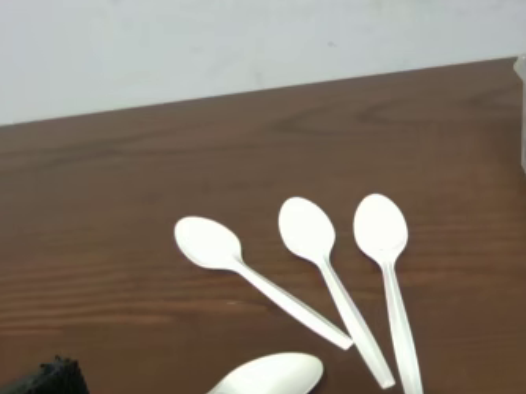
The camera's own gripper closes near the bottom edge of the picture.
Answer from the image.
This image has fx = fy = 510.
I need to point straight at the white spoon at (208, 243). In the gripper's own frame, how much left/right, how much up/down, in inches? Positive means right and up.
(-3, -5)

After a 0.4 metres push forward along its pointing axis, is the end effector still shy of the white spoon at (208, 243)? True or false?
false

